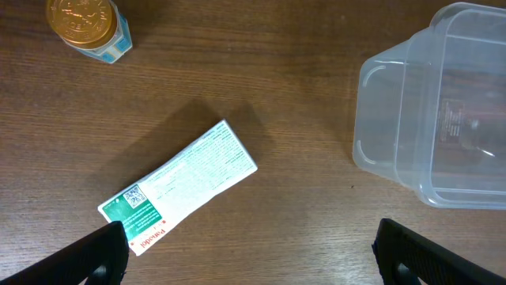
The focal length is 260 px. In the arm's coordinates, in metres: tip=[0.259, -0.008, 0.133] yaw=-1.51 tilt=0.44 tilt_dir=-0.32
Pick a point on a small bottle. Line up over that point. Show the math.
Small bottle: at (88, 23)
Going straight down, the gripper lands at: (227, 177)
Error right in the image ≈ -0.092 m
Error up in the image ≈ 0.107 m
Image right, in the arm's axes = (cos(yaw), sin(yaw)) = (cos(-1.51), sin(-1.51)) = (0.061, -0.998)
Image up, in the arm's axes = (-sin(yaw), cos(yaw)) = (0.998, 0.061)
Move = error right * image right + error up * image up = -0.092 * (0.061, -0.998) + 0.107 * (0.998, 0.061) = (0.101, 0.098) m
Goal = tip + move = (0.259, -0.008) + (0.101, 0.098) = (0.360, 0.090) m
Distance to move = sqrt(0.101^2 + 0.098^2) = 0.141 m
Lined up before the move (within 0.02 m)? 0.141 >= 0.02, so no
